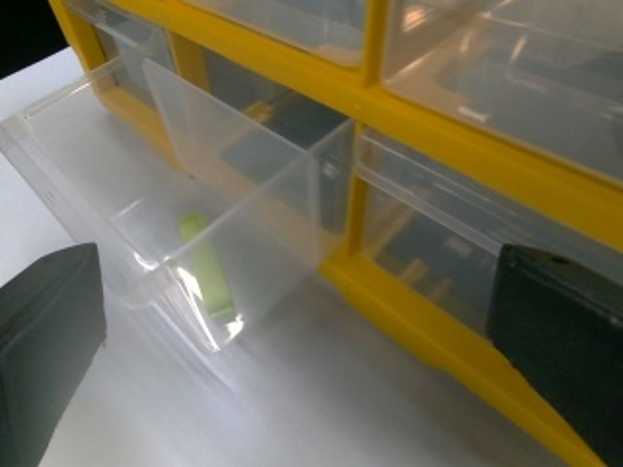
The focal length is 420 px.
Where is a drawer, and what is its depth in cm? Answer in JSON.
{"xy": [207, 230], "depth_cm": 12.9}
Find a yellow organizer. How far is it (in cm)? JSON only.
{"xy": [396, 65], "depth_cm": 12.9}
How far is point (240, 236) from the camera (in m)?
0.143
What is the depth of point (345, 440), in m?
0.181
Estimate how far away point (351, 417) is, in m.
0.187
